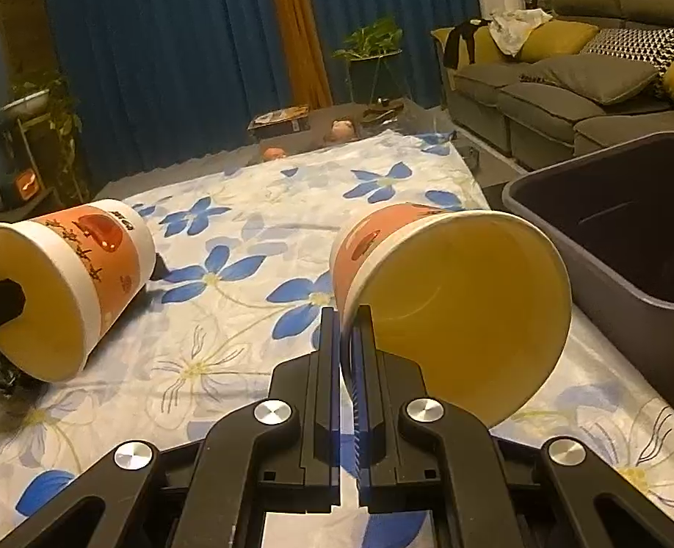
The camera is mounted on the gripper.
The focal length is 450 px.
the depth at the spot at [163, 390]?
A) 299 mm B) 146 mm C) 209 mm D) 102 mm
A) 299 mm
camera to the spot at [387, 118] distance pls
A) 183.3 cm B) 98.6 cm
B) 98.6 cm
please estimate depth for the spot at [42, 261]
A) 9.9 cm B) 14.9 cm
B) 14.9 cm
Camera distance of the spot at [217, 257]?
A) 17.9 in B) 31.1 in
A) 17.9 in
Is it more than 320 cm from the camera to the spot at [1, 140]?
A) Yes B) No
B) No
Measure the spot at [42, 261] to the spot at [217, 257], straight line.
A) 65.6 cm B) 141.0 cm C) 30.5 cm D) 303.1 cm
C) 30.5 cm
